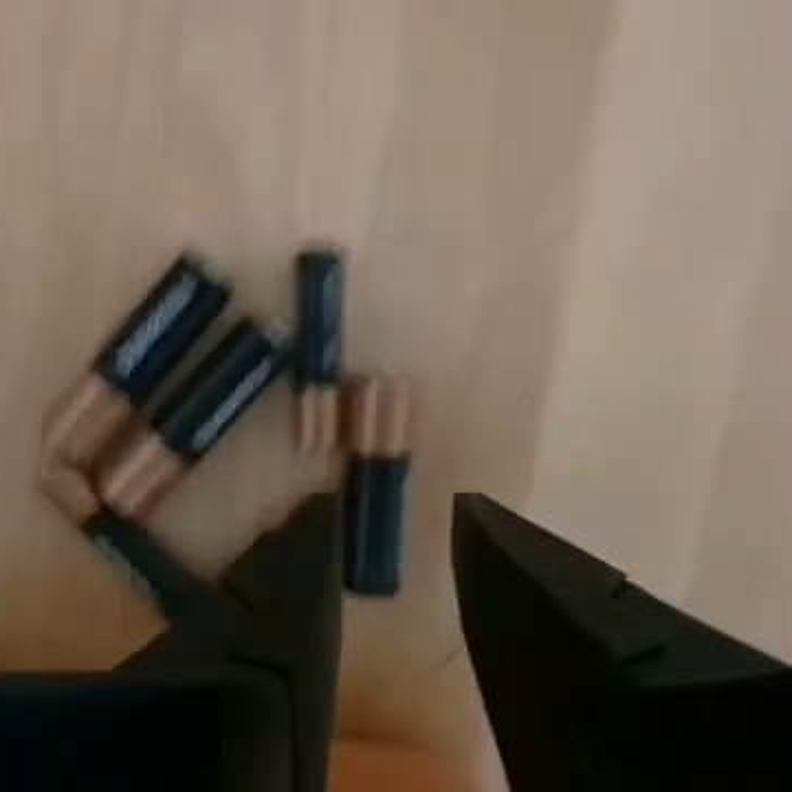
If a scanner read the photo column by column starting from the right, which would it reach first: the small dark battery at <183, 304> or the black-and-copper battery at <379, 399>? -> The black-and-copper battery.
If the small dark battery at <183, 304> and the black-and-copper battery at <379, 399> swapped places, which way would the black-and-copper battery at <379, 399> have to move across the image, left or right? -> Left.
